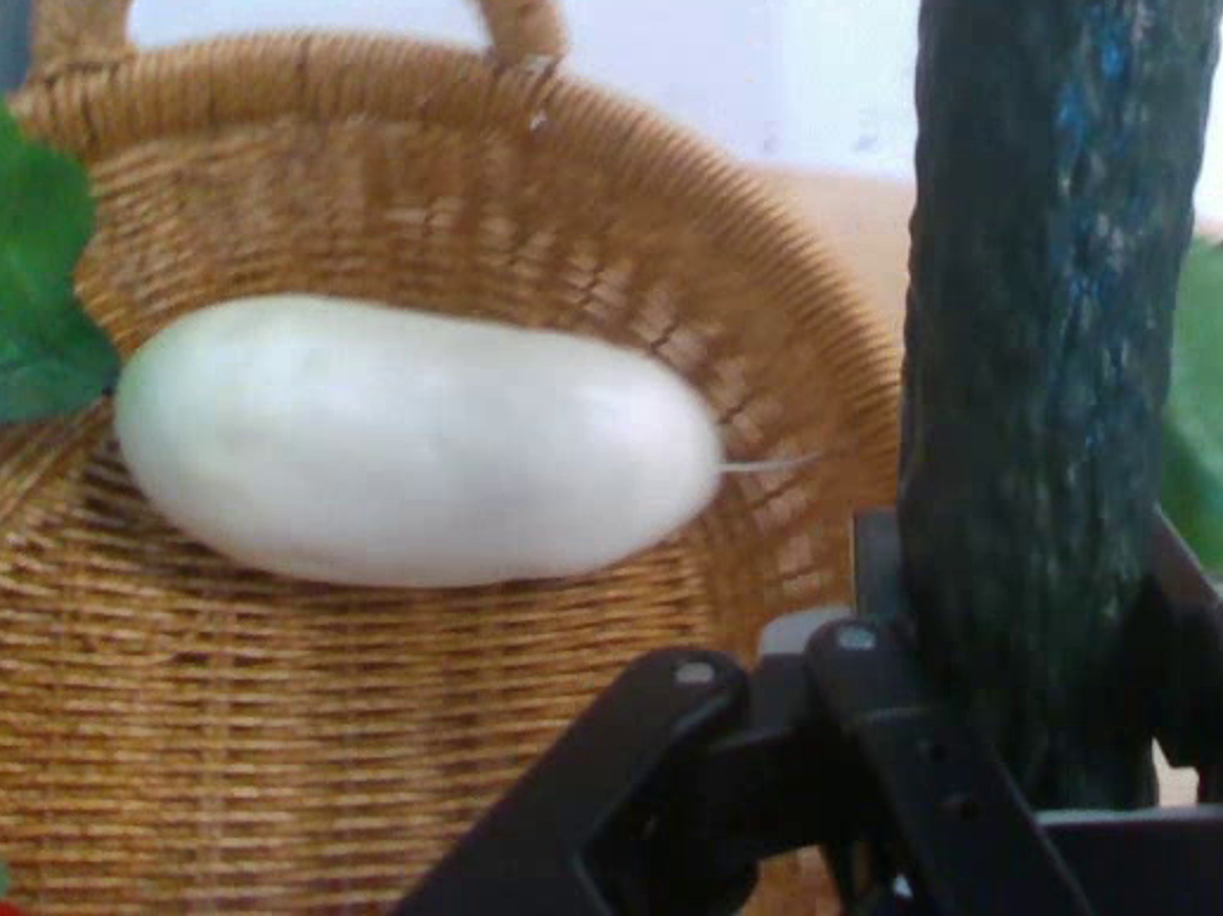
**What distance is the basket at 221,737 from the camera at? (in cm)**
31.7 centimetres.

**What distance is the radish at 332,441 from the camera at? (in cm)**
29.3 centimetres.

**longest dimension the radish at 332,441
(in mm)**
127 millimetres.

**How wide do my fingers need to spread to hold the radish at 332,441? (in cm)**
5.9 centimetres.

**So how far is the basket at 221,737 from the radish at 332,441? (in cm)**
7.7 centimetres.

